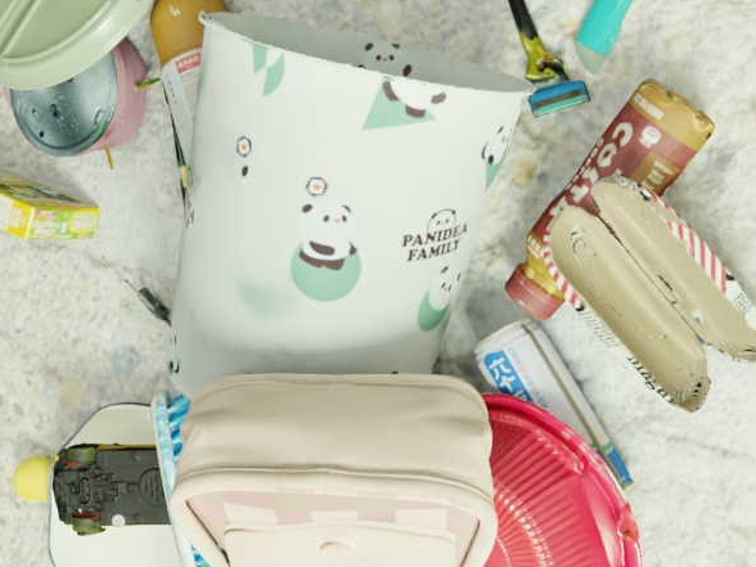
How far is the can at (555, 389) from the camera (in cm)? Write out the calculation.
Edges: (521, 319), (623, 487)
Actual size ≈ 13.7 cm
Size in pixels = √((623 − 521)² + (487 − 319)²) = 197 px
Focal length ≈ 1180 px
Depth = focal length × actual size / size in pixels = 1180 × 13.7 / 197 = 82.1 cm
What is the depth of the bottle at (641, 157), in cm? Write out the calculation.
Edges: (684, 99), (525, 312)
Actual size ≈ 18.0 cm
Size in pixels = √((684 − 525)² + (312 − 99)²) = 266 px
Depth = focal length × actual size / size in pixels = 1180 × 18.0 / 266 = 79.8 cm
